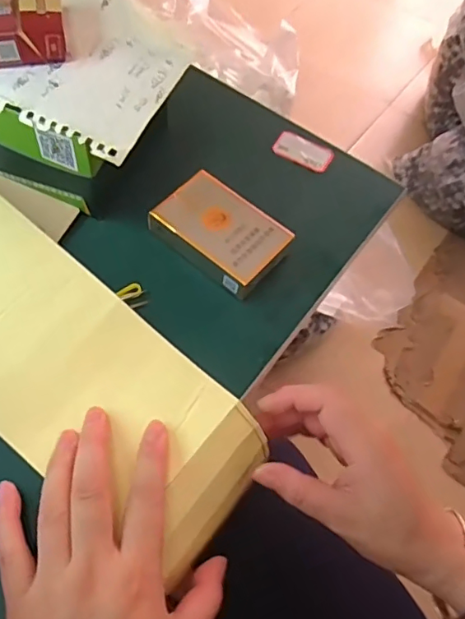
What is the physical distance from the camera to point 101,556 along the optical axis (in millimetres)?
256

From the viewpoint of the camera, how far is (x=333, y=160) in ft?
1.44

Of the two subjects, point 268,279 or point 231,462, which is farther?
point 268,279

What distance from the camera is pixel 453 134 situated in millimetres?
1311

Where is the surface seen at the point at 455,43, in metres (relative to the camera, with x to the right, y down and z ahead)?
(0.550, -0.659, 1.315)

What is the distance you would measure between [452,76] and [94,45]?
1.26 meters

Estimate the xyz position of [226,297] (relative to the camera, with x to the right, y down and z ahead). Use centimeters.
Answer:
(-0.4, -0.8, 35.8)

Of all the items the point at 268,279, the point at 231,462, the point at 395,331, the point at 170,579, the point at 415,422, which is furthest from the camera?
the point at 395,331

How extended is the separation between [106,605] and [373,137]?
58.48 inches

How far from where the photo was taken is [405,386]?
112.0cm

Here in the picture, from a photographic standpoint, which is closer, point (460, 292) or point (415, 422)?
point (415, 422)

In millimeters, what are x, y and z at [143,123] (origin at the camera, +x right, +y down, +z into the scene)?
(-56, -117, 324)

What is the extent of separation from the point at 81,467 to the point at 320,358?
878 millimetres

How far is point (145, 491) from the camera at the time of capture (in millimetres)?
281

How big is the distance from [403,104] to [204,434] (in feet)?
4.81

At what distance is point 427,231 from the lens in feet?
4.33

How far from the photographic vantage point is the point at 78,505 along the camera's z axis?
26.8 centimetres

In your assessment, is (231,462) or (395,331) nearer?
(231,462)

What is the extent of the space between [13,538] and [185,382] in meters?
0.13

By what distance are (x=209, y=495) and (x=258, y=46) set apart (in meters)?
0.92

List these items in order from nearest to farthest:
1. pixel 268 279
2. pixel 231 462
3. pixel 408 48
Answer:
1. pixel 231 462
2. pixel 268 279
3. pixel 408 48

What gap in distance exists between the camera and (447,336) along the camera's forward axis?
3.873 ft

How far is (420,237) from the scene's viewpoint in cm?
131.3
